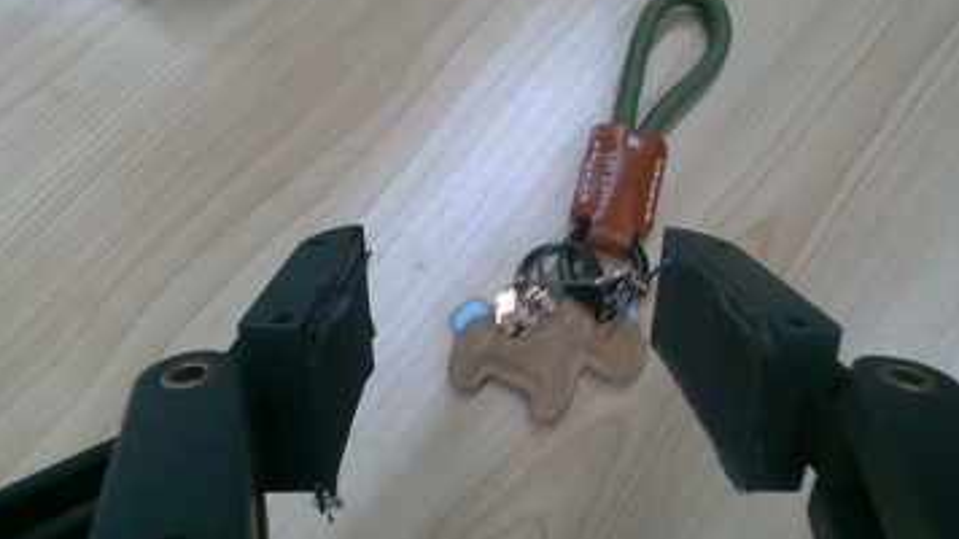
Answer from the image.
Q1. Can I get the width of the brown leather tag near (626, 157)? Reply in plain English.
A1. I'd say 25 mm.

Q2. How far does the brown leather tag near (626, 157) extend at its longest? Reply in plain English.
A2. 40 mm, roughly.

